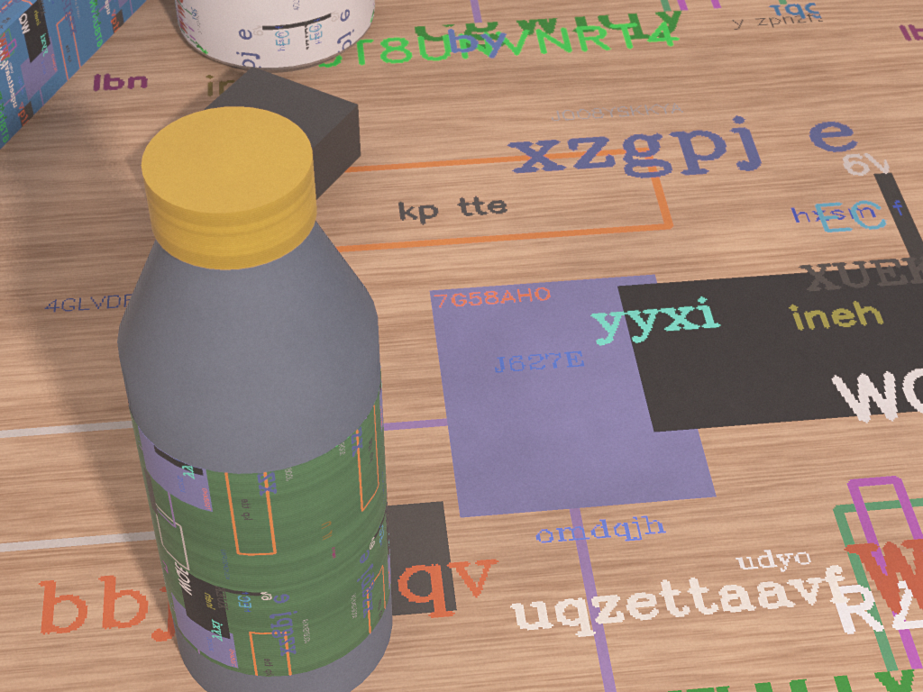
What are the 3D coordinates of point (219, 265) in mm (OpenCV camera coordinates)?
(-42, -14, 293)

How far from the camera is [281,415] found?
30.8 cm

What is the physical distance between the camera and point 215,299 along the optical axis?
299 mm

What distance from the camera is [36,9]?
0.515 m

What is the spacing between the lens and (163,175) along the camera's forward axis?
0.292 metres

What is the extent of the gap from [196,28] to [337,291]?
0.255 m

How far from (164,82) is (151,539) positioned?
189mm

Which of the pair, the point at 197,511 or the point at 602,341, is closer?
the point at 197,511

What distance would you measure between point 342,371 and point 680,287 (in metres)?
0.183

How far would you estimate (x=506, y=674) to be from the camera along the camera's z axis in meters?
0.383

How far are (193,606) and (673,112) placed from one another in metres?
0.252

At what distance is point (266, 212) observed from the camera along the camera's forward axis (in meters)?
0.288

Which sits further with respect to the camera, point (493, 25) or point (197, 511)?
point (493, 25)

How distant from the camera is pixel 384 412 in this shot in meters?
0.440

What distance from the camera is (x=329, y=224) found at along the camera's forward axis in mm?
494

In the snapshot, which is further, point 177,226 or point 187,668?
point 187,668

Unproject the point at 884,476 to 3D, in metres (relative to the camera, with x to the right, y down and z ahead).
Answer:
(0.107, 0.033, 0.425)
